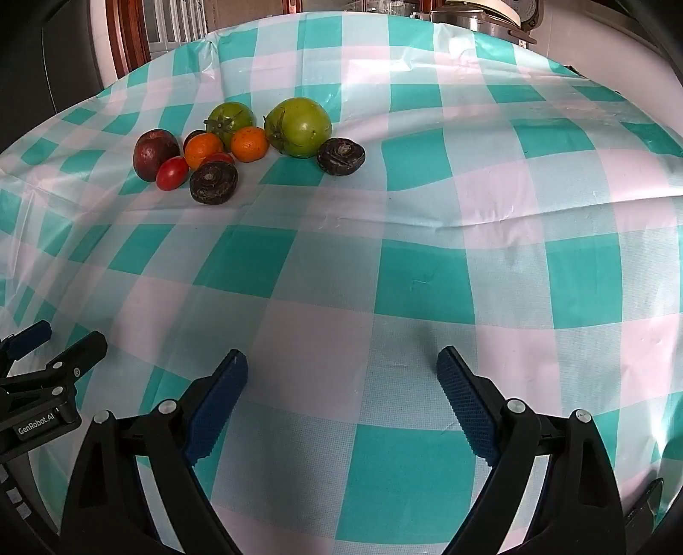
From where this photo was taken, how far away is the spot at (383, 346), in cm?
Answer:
Somewhere near 12.4 cm.
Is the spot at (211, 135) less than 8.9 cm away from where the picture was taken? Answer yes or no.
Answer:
no
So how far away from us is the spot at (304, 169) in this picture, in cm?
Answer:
Approximately 22.4 cm.
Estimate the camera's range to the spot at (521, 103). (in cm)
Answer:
Around 16.4 cm.
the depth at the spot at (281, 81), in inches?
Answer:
Roughly 9.4 in from the viewpoint.
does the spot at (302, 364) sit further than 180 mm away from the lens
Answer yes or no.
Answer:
no
